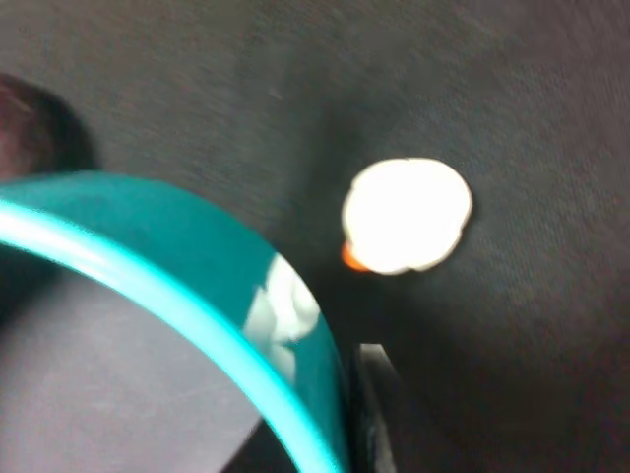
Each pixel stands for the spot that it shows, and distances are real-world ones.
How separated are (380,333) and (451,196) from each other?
0.075m

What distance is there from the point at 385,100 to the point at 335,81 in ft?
0.071

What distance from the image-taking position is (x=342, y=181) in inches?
9.91

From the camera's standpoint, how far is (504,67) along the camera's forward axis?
0.238 meters

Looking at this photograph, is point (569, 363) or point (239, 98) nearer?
point (239, 98)

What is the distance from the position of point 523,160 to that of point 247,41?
0.121 m

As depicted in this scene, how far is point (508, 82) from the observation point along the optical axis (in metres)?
0.239

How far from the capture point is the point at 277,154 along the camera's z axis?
0.250 m

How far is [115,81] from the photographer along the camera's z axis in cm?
24.4

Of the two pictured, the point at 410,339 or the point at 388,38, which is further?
the point at 410,339

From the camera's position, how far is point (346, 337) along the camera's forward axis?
270 millimetres

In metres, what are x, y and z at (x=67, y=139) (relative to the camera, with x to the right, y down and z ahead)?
(-0.103, -0.041, 0.251)

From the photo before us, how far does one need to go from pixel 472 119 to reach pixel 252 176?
9.3 cm

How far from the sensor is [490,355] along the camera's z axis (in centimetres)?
27.0

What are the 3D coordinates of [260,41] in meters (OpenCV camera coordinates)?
(-0.022, -0.077, 0.239)

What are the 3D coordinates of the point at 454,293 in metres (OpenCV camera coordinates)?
(0.060, 0.024, 0.263)

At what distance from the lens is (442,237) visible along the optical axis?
23.4 cm

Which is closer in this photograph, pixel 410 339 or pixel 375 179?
pixel 375 179

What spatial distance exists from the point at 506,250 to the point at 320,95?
10.2 centimetres

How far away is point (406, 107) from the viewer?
0.243m

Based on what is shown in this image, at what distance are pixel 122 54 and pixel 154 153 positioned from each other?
0.132ft
